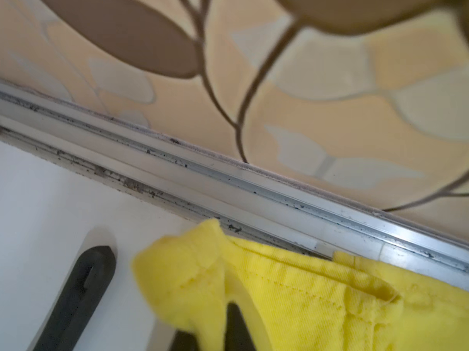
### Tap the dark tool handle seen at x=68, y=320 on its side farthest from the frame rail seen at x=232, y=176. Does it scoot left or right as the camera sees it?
right

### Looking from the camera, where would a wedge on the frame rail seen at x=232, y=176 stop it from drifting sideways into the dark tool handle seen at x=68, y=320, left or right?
left

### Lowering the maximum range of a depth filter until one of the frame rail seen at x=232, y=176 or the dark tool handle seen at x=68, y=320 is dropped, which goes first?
the frame rail

